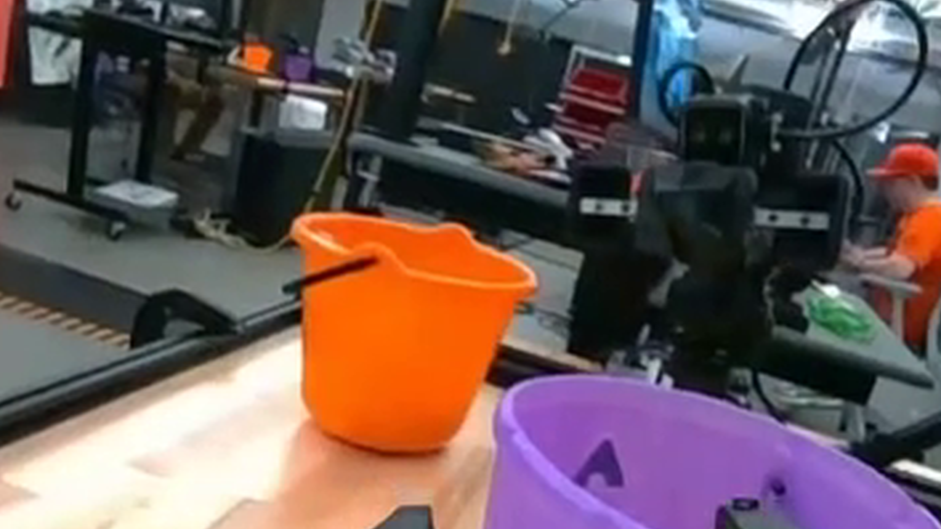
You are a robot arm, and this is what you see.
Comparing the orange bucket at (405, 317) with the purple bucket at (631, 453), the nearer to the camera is the purple bucket.
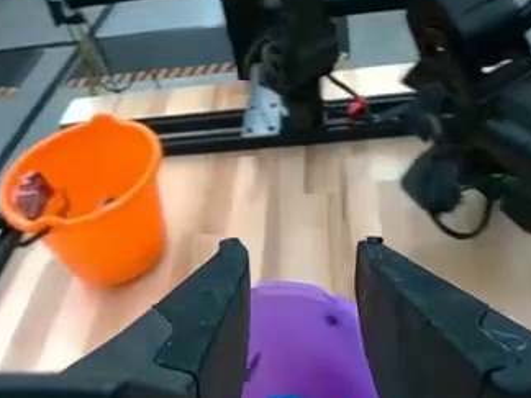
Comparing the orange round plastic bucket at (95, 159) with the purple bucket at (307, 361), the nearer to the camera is the purple bucket.
